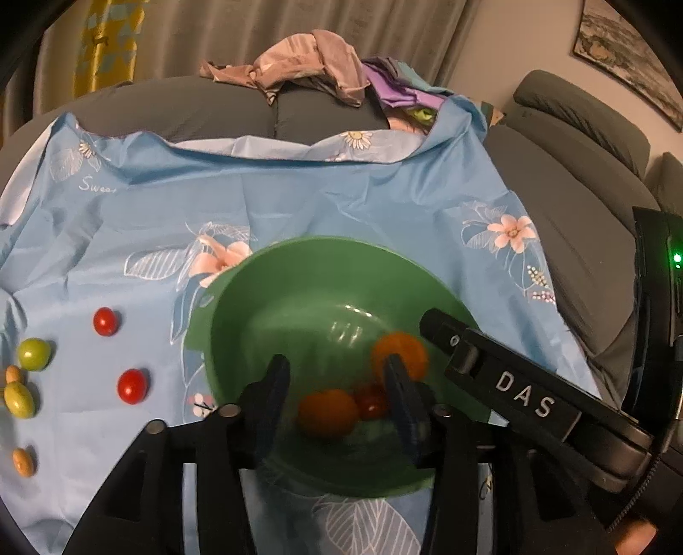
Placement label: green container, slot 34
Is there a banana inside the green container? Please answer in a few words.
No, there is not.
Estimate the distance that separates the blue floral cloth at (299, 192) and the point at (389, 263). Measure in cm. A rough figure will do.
Roughly 25 centimetres
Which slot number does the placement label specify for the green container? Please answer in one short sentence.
The placement label specifies slot 34.
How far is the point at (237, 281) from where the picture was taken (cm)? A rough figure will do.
Roughly 17 centimetres
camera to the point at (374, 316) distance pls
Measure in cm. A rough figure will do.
Roughly 26 centimetres
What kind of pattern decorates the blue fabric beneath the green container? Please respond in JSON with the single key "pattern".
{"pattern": "floral"}
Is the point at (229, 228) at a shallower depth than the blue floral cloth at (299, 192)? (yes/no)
Yes
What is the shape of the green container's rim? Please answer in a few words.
Round.
